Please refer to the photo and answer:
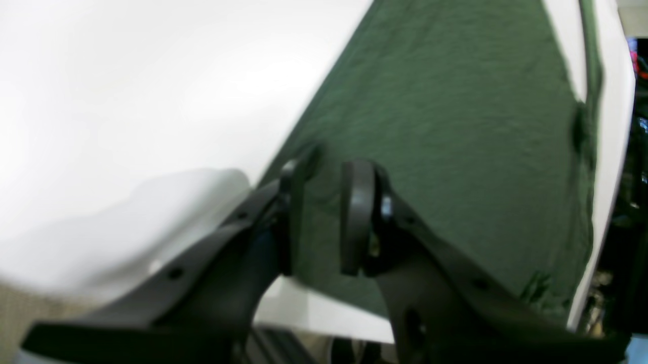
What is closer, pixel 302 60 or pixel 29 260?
pixel 29 260

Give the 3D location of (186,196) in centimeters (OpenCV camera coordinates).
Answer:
(-7.2, 0.6, 13.8)

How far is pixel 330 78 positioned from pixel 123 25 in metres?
0.10

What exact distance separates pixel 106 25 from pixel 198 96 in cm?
4.2

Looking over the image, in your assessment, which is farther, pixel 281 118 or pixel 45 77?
pixel 281 118

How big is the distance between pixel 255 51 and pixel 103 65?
6.8 cm

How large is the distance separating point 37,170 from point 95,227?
0.03 meters

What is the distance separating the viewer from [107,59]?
113 millimetres

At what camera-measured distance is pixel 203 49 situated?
13.3cm

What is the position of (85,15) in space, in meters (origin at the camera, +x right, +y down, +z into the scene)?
(-0.097, -0.067, 0.107)

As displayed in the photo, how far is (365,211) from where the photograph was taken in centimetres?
9.0

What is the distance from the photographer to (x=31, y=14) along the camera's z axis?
98 mm

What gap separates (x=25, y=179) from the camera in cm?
10.5

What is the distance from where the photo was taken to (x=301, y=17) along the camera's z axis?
0.16m

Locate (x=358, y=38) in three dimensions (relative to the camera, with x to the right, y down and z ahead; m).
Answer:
(0.018, -0.092, 0.172)

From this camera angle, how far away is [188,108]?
0.13 metres

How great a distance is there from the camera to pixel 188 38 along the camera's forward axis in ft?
0.42

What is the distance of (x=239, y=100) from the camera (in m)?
0.15

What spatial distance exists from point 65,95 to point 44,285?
79 millimetres

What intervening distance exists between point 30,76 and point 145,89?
0.04 meters

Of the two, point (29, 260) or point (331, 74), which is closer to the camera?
point (29, 260)
